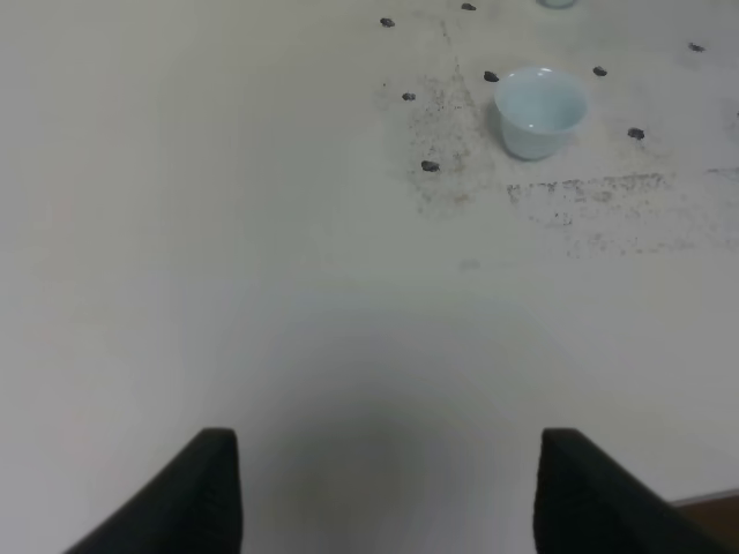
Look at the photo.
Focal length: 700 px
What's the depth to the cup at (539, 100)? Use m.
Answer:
0.442 meters
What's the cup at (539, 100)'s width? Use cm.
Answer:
5.2 centimeters
